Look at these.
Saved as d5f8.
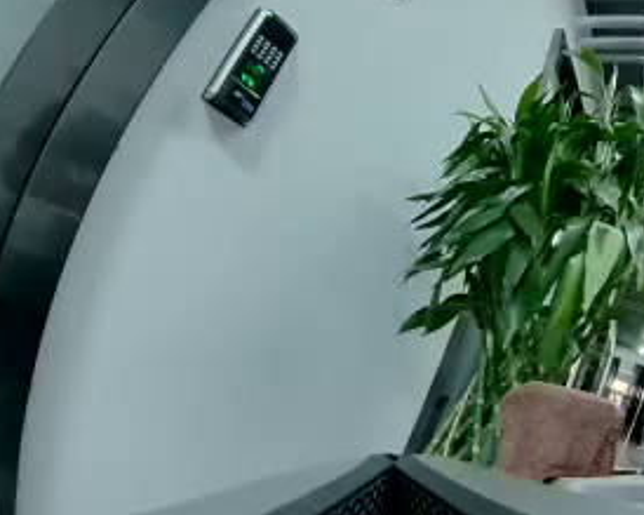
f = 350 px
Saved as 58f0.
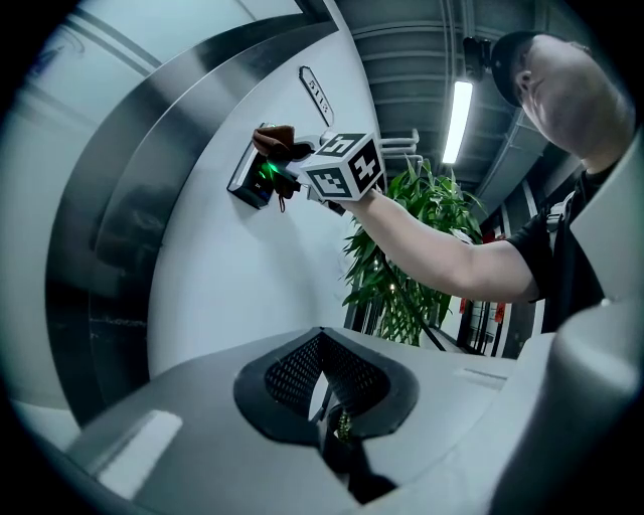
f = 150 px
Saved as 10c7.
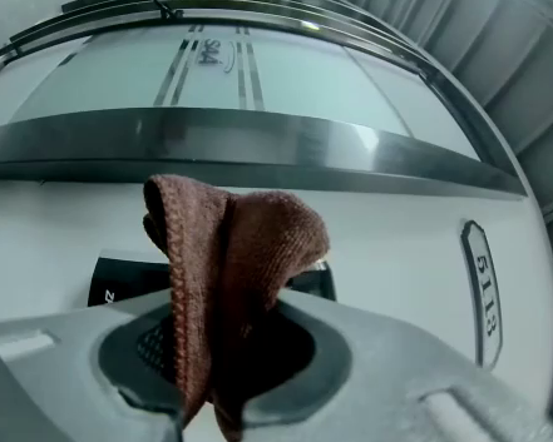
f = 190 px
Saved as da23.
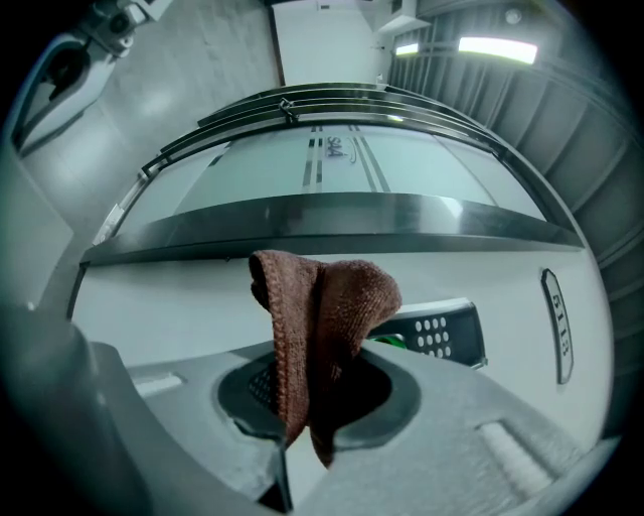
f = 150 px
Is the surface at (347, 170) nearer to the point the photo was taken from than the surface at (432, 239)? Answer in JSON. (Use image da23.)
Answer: {"estimate": false}
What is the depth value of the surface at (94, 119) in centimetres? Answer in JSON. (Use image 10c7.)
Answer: {"estimate_cm": 12.7}
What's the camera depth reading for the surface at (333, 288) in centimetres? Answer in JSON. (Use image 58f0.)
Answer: {"estimate_cm": 69.6}
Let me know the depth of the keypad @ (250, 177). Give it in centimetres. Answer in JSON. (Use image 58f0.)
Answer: {"estimate_cm": 24.6}
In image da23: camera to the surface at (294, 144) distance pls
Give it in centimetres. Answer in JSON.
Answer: {"estimate_cm": 53.0}
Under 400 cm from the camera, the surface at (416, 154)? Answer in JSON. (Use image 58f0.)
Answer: {"estimate": true}
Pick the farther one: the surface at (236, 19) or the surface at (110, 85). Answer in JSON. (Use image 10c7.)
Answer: {"estimate": "surface at (236, 19)"}
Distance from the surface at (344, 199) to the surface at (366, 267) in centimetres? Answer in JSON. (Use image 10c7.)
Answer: {"estimate_cm": 7.8}
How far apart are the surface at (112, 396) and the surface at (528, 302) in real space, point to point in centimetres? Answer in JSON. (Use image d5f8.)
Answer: {"estimate_cm": 67.0}
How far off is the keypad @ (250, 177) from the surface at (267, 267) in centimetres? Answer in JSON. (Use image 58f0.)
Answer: {"estimate_cm": 20.0}
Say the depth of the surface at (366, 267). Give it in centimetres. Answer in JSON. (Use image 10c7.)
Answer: {"estimate_cm": 20.1}
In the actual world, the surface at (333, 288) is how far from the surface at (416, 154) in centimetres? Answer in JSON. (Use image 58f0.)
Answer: {"estimate_cm": 236.8}
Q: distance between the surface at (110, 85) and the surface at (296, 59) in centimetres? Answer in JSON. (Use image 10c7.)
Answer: {"estimate_cm": 53.9}
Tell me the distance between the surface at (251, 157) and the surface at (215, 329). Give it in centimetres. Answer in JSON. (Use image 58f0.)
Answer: {"estimate_cm": 33.9}
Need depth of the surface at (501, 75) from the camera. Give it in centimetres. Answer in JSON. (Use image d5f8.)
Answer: {"estimate_cm": 101.7}
